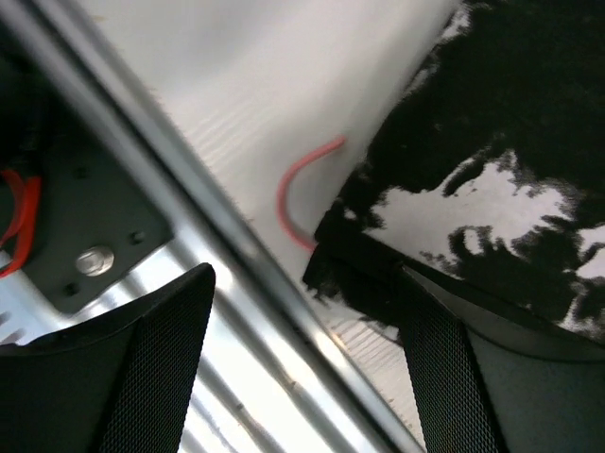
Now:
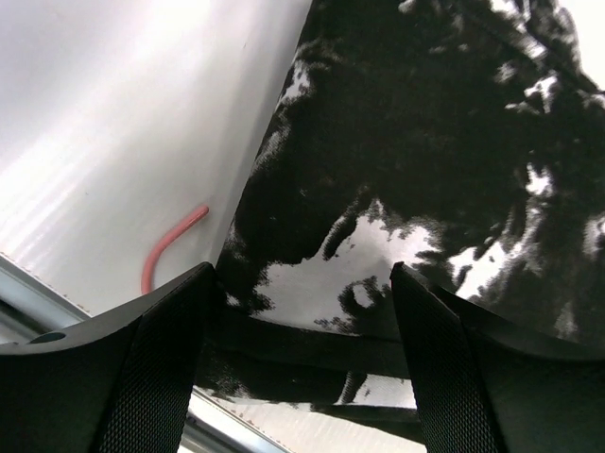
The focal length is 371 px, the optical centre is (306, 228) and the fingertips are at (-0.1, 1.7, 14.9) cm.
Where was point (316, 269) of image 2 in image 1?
[433, 202]
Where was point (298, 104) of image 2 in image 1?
[452, 43]
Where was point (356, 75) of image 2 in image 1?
[521, 16]
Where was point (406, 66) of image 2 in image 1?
[581, 12]
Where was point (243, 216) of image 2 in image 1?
[376, 142]
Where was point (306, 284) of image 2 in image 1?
[420, 215]
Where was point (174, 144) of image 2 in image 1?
[330, 80]
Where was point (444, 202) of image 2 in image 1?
[589, 170]
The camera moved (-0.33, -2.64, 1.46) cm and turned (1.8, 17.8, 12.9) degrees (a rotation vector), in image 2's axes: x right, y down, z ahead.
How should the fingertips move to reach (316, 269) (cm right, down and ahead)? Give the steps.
Same point in image 1: (433, 202)
Lens distortion: small
With the camera's turn undone = (433, 202) rotated by (-1.8, -17.8, -12.9) degrees = (307, 201)
Shift in y = 201 - 269 = -68 px
Pixels from centre = 201 - 228 = -27 px
Depth = (focal length · move down - pixels from centre · move ahead) / shift = (371 · (-2.64) - (-27) · 1.46) / (-68) = (-979.44 - (-39.42)) / (-68) = -940.02 / (-68) = 13.8 cm
Right of the camera = (x - centre x) · depth / focal length = (316 - 306) · 13.8 / 371 = 0.4 cm
Down from the camera = (y - centre y) · depth / focal length = (269 - 228) · 13.8 / 371 = 1.5 cm
Offset = (right, down, depth) - fingertips = (0.4, 1.5, 13.8) - (-0.1, 1.7, 14.9) = (0.5, -0.2, -1.1) cm
If I closed now, would that point be between the fingertips? maybe
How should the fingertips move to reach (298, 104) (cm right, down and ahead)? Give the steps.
Same point in image 1: (452, 43)
Lens distortion: small
With the camera's turn undone = (452, 43) rotated by (-1.8, -17.8, -12.9) degrees = (290, 53)
Shift in y = 53 - 104 = -51 px
Pixels from centre = 53 - 228 = -175 px
Depth = (focal length · move down - pixels from centre · move ahead) / shift = (371 · (-2.64) - (-175) · 1.46) / (-51) = (-979.44 - (-255.5)) / (-51) = -723.94 / (-51) = 14.2 cm
Right of the camera = (x - centre x) · depth / focal length = (298 - 306) · 14.2 / 371 = -0.3 cm
Down from the camera = (y - centre y) · depth / focal length = (104 - 228) · 14.2 / 371 = -4.7 cm
Offset = (right, down, depth) - fingertips = (-0.3, -4.7, 14.2) - (-0.1, 1.7, 14.9) = (-0.2, -6.4, -0.7) cm
If I closed now, would that point be between the fingertips? no
